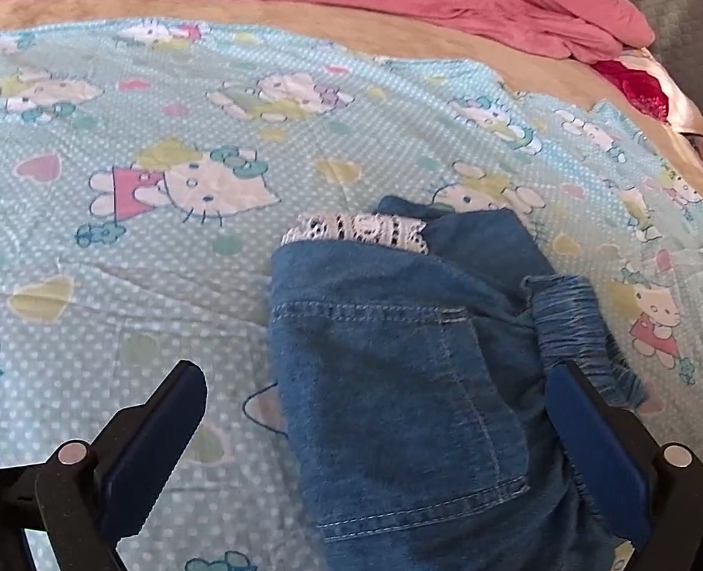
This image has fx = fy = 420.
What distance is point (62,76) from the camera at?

28.4 centimeters

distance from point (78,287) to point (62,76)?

25.3 centimeters

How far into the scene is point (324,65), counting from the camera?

40.2 centimeters

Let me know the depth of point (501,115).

44.6 centimeters

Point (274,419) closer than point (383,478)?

no

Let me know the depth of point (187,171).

25.6 centimeters

